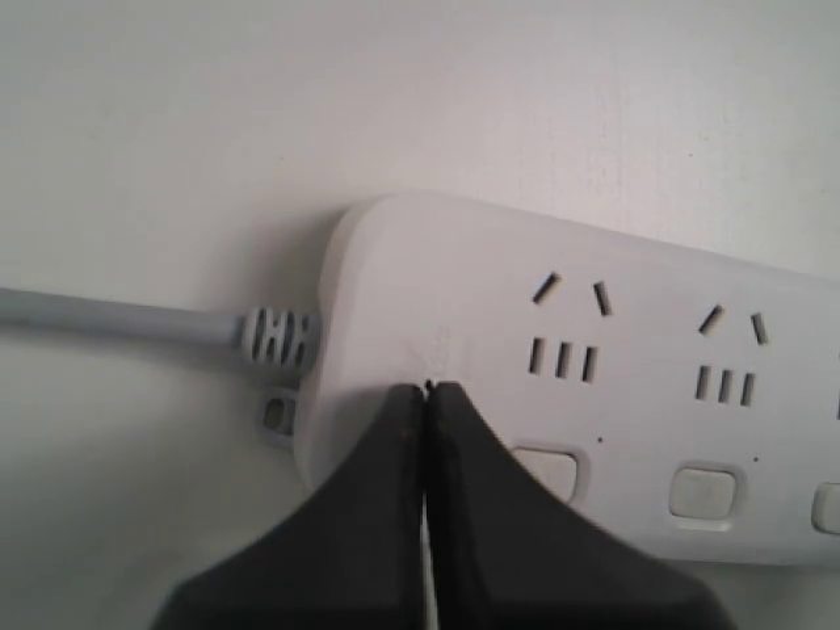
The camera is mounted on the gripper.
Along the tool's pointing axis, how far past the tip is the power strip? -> ~1.0 inches
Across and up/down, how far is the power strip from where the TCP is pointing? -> 2.0 inches to the right; 0.1 inches up
